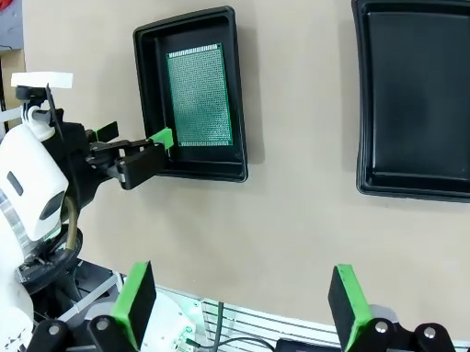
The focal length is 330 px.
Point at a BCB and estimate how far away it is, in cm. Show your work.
Position in the image: (200, 96)
Edges: (193, 47), (205, 146)
Size in the image = √((205 − 193)² + (146 − 47)²) = 100 px
Real size ≈ 12.2 cm
Depth = focal length × real size / size in the image = 330 × 12.2 / 100 = 40.3 cm
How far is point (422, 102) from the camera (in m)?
0.28
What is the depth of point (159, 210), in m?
0.47
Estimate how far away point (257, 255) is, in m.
0.42
